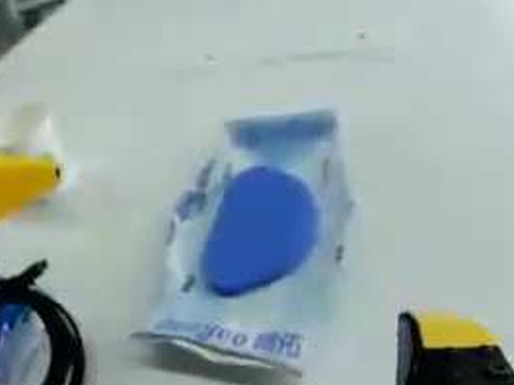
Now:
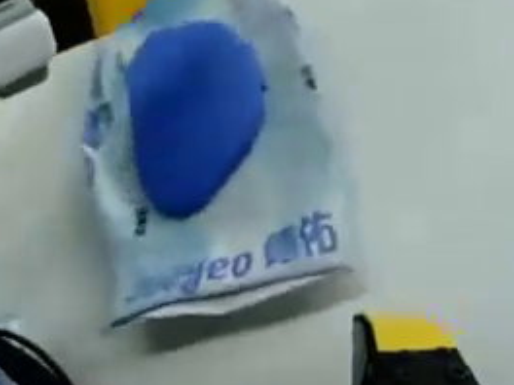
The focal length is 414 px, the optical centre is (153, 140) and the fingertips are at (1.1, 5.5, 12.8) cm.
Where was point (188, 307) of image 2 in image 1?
[196, 347]
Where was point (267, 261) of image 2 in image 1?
[254, 345]
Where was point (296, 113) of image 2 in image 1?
[319, 272]
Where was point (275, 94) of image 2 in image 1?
[317, 251]
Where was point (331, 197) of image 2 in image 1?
[311, 329]
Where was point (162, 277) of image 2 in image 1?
[186, 323]
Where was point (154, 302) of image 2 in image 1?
[175, 334]
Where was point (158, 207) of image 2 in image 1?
[205, 280]
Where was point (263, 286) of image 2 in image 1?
[246, 358]
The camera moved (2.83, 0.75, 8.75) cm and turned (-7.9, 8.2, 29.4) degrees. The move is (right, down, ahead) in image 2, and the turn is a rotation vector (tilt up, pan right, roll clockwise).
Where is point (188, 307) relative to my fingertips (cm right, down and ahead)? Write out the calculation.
Match in image 1: (196, 347)
Lens distortion: too large to triangulate
Depth by eye ≈ 14.1 cm
Right of the camera ≈ 1.3 cm
Down from the camera ≈ 6.0 cm
Offset = (right, down, depth) − fingertips = (1.3, 6.0, 14.1) − (1.1, 5.5, 12.8) = (0.2, 0.5, 1.3) cm
Between the fingers? maybe
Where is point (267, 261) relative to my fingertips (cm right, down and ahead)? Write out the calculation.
Match in image 1: (254, 345)
Lens distortion: too large to triangulate
Depth by eye ≈ 13.5 cm
Right of the camera ≈ 3.9 cm
Down from the camera ≈ 4.2 cm
Offset = (right, down, depth) − fingertips = (3.9, 4.2, 13.5) − (1.1, 5.5, 12.8) = (2.8, -1.3, 0.7) cm
Between the fingers? maybe
